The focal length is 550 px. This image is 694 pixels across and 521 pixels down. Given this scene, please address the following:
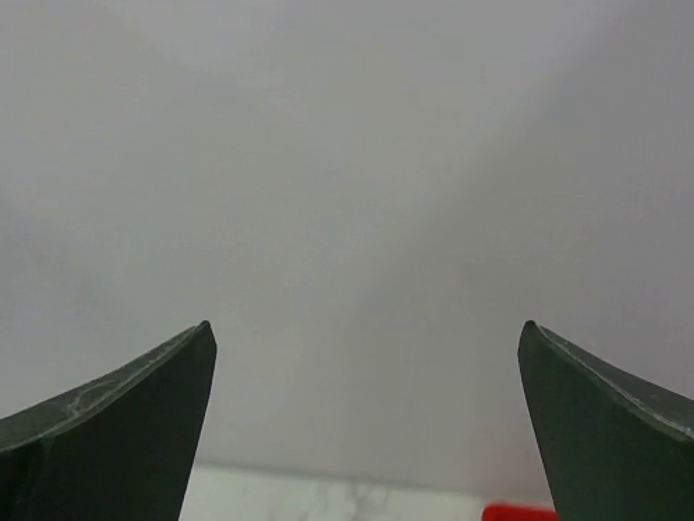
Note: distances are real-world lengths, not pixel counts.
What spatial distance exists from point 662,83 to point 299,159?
11.86 inches

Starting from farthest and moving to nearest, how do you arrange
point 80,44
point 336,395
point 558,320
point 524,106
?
1. point 336,395
2. point 558,320
3. point 80,44
4. point 524,106

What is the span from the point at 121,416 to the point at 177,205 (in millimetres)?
467

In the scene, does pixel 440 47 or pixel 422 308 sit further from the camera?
pixel 422 308

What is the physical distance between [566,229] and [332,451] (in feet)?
1.309

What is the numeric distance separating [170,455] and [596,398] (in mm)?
88

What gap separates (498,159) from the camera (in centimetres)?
46.4

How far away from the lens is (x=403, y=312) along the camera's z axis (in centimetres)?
56.0

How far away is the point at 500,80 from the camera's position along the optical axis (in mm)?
432

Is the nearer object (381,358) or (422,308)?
(422,308)

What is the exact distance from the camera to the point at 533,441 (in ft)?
2.046

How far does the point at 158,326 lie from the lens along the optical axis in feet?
2.053

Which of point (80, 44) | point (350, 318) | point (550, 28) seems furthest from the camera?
point (350, 318)

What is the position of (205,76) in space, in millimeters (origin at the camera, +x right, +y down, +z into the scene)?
(-119, -156, 469)

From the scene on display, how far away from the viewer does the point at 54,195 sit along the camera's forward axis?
1.829 ft

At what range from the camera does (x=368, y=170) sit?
1.605 feet

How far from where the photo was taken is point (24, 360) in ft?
2.271

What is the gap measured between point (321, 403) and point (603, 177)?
1.294 ft

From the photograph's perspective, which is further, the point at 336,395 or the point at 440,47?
the point at 336,395

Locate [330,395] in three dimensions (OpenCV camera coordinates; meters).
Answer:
(-0.018, 0.156, 0.637)

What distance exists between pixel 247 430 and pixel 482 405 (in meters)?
0.293

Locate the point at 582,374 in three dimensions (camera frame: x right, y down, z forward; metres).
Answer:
(0.046, 0.022, 0.106)

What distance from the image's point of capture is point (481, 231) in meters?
0.500
